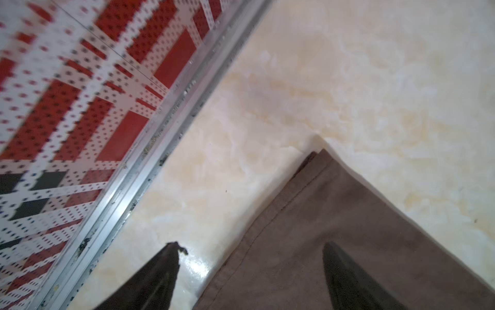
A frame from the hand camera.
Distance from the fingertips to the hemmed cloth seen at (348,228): 0.144 m.
